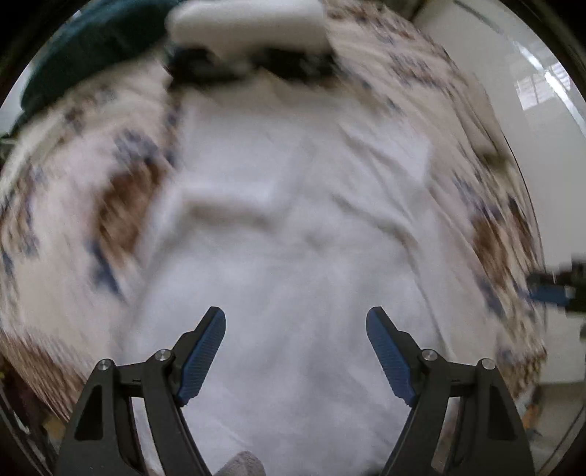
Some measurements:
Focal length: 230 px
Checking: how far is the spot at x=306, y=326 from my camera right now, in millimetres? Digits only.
215
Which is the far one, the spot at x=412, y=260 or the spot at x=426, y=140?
spot at x=426, y=140
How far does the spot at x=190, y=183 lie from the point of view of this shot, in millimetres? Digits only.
234
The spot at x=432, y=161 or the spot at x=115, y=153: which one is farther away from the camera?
spot at x=432, y=161
